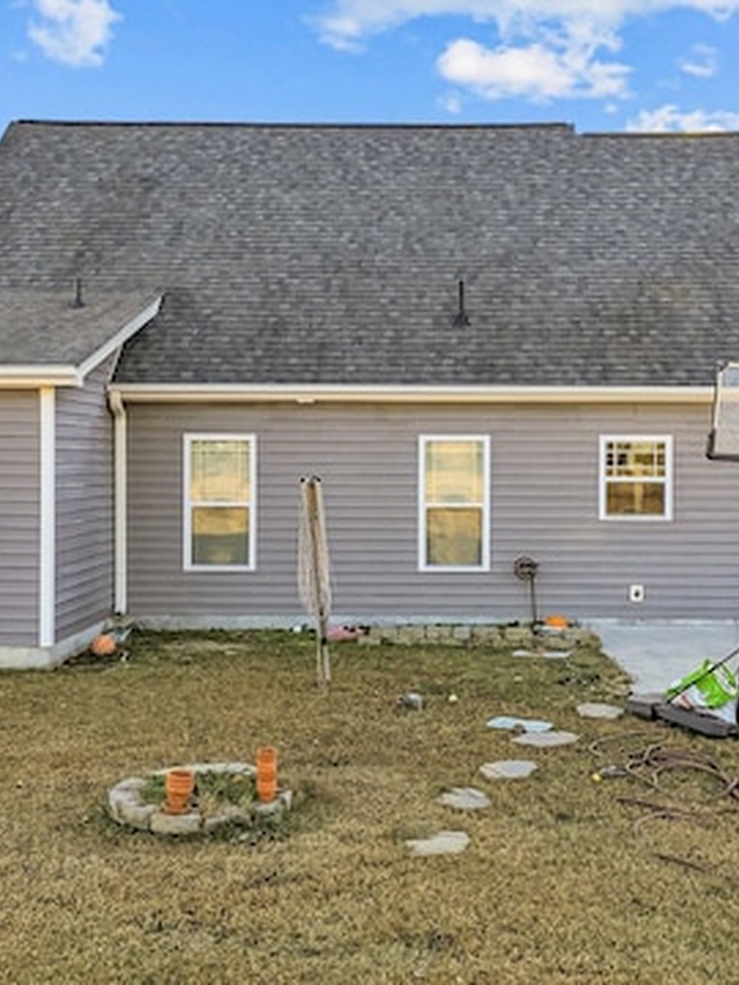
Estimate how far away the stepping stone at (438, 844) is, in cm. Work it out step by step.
Endpoints: (407, 847), (470, 840)
Physical span: about 31.9 cm
Span in the image = sqrt((470 - 407)^2 + (847 - 840)^2) = 63 px
Focal length: about 930 px
Distance from the camera = focal length * physical span / span in the image = 930 * 31.9 / 63 = 470.9 cm
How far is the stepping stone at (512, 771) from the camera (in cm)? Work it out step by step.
Endpoints: (480, 769), (535, 769)
Physical span: about 35.2 cm
Span in the image = 535 - 480 = 55 px
Distance from the camera = focal length * physical span / span in the image = 930 * 35.2 / 55 = 595.2 cm
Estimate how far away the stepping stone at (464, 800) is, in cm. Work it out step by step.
Endpoints: (438, 799), (489, 799)
Physical span: about 29.5 cm
Span in the image = 489 - 438 = 51 px
Distance from the camera = focal length * physical span / span in the image = 930 * 29.5 / 51 = 537.9 cm
